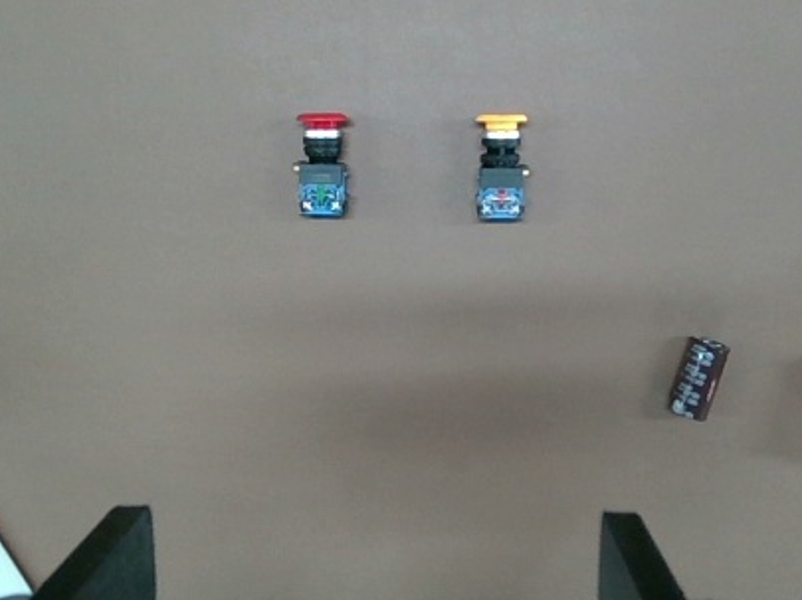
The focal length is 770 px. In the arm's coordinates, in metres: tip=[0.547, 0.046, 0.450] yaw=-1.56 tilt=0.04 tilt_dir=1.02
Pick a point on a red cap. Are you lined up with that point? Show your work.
Red cap: at (317, 119)
Where the gripper would land: (435, 273)
Error right in the image ≈ -0.087 m
Error up in the image ≈ 0.121 m
Image right, in the arm's axes = (cos(yaw), sin(yaw)) = (cos(-1.56), sin(-1.56)) = (0.011, -1.000)
Image up, in the arm's axes = (-sin(yaw), cos(yaw)) = (1.000, 0.011)
Move = error right × image right + error up × image up = -0.087 × (0.011, -1.000) + 0.121 × (1.000, 0.011) = (0.120, 0.088) m
New position = tip + move = (0.547, 0.046) + (0.120, 0.088) = (0.667, 0.134) m
Length of the move = √(0.120² + 0.088²) = 0.149 m
Lined up (within 0.02 m)? 0.149 ≥ 0.02, so no
